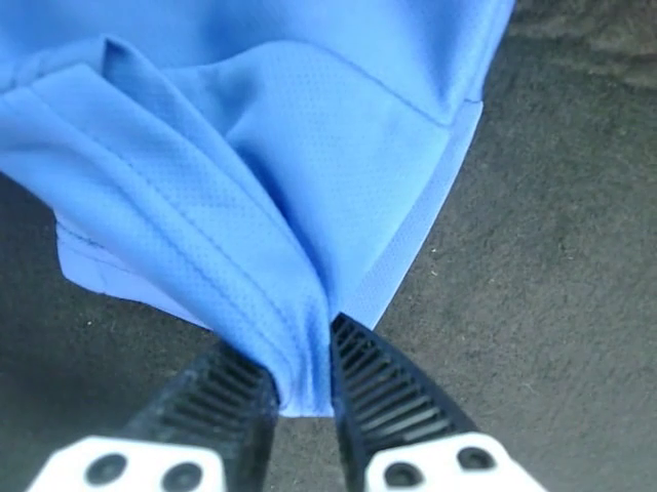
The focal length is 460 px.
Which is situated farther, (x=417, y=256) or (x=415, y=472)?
(x=417, y=256)

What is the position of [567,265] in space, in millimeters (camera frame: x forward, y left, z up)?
(166, -81, -7)

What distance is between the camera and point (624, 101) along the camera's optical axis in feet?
0.474

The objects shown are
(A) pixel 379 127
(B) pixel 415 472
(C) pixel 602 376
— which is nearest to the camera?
(B) pixel 415 472

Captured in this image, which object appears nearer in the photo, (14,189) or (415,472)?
(415,472)

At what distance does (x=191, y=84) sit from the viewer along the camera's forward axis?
131 millimetres

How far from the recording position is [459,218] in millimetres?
160

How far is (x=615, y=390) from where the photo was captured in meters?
0.187

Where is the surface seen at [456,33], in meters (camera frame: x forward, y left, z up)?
(0.128, -0.032, 0.059)

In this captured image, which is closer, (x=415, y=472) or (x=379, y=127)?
(x=415, y=472)

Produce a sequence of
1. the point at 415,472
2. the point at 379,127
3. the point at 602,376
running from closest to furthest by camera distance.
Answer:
the point at 415,472 → the point at 379,127 → the point at 602,376

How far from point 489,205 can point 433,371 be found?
7.1cm

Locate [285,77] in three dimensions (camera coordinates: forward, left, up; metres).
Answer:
(0.126, 0.015, 0.046)

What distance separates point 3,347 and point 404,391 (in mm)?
167

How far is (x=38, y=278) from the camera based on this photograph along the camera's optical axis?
16.8 cm

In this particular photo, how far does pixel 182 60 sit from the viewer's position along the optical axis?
0.436ft

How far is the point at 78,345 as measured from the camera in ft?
0.588

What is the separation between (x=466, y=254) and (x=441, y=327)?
0.031m

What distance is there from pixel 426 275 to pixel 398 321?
2.2 cm

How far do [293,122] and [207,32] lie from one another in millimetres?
36

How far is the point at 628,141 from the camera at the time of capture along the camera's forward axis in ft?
0.489

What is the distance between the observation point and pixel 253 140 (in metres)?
0.128

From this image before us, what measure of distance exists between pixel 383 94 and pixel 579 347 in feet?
0.407
